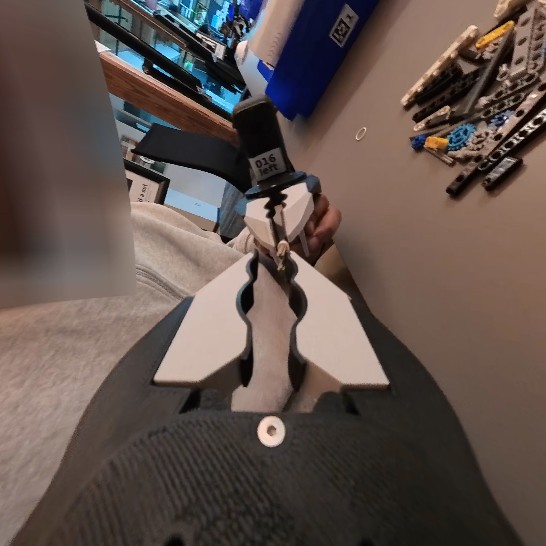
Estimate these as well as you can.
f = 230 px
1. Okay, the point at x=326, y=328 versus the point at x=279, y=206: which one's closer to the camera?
the point at x=326, y=328
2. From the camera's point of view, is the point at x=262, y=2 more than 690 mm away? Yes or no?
yes
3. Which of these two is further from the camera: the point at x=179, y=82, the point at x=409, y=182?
the point at x=179, y=82
